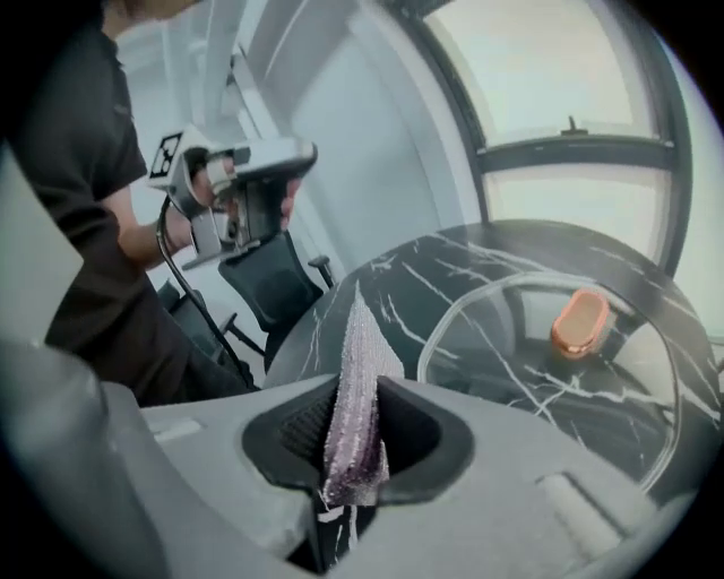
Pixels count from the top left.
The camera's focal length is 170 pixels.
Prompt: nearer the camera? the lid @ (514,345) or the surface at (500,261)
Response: The lid @ (514,345).

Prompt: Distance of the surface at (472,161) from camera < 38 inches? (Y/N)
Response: Y.

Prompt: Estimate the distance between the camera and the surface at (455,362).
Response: 6.8 inches.

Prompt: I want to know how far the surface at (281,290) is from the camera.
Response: 41.5 inches.

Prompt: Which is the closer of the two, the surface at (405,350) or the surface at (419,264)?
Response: The surface at (405,350).

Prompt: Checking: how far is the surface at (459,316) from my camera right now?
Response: 8.9 inches.

